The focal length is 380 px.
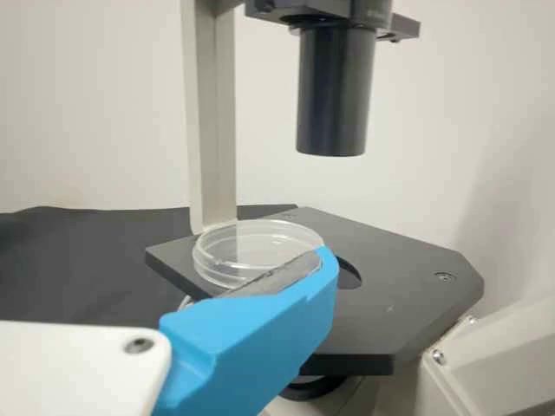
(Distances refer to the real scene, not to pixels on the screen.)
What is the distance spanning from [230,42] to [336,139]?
6.45 inches

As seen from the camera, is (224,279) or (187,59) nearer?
(224,279)

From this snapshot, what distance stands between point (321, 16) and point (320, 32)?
1.1cm

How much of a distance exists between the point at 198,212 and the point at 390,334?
0.710 ft

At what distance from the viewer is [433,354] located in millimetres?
194

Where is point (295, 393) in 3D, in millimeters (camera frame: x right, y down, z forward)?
(15, 126, 260)

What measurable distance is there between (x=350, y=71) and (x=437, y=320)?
0.147 metres

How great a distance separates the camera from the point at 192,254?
27.9 centimetres

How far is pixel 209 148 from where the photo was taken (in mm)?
342

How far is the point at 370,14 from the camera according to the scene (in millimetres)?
206

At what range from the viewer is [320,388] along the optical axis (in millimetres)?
262

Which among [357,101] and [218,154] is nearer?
[357,101]

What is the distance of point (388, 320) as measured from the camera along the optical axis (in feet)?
0.666

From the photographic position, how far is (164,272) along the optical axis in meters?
0.266

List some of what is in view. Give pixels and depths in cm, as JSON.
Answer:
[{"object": "dark tube", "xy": [337, 87], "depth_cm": 22.0}]

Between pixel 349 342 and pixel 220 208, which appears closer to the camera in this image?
pixel 349 342

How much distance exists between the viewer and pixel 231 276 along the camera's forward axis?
229mm

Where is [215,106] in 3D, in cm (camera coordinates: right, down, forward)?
(-5.2, -9.2, 33.7)
